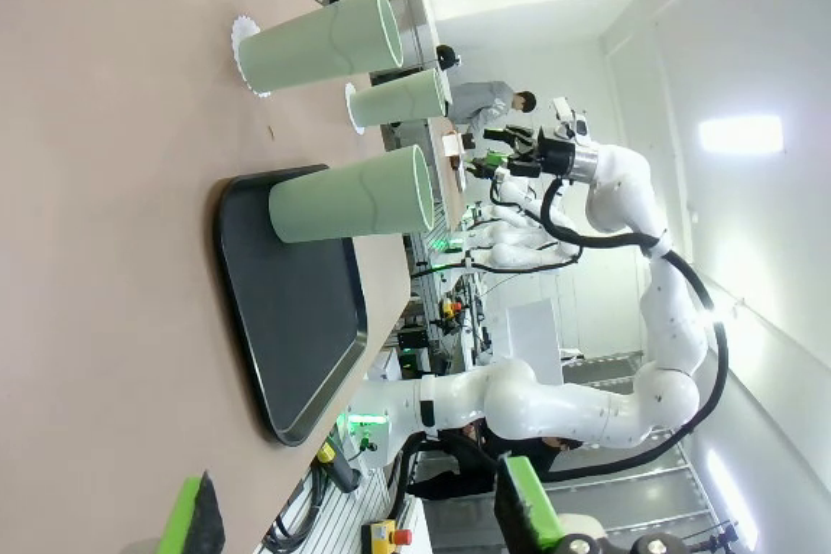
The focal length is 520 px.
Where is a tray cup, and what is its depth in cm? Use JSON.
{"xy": [349, 198], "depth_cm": 49.5}
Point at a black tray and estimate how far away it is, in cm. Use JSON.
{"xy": [288, 331], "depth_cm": 53.8}
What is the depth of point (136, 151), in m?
0.339
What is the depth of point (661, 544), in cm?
9.0
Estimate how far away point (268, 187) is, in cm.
53.0
